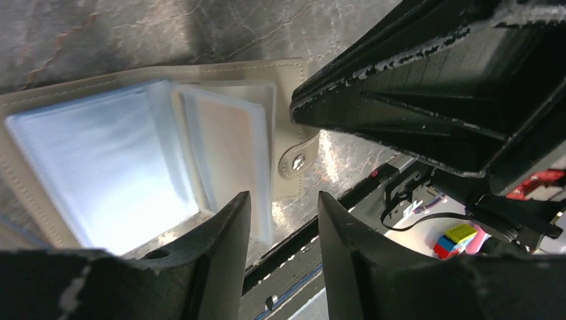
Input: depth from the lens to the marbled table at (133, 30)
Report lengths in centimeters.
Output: approx. 14 centimeters
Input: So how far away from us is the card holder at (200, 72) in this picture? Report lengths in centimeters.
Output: approx. 16 centimeters
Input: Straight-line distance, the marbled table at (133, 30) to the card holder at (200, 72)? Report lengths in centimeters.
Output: approx. 4 centimeters
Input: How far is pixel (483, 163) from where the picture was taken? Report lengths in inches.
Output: approx. 4 inches
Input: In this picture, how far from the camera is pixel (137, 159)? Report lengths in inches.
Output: approx. 6 inches
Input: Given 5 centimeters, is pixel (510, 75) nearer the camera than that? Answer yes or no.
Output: no
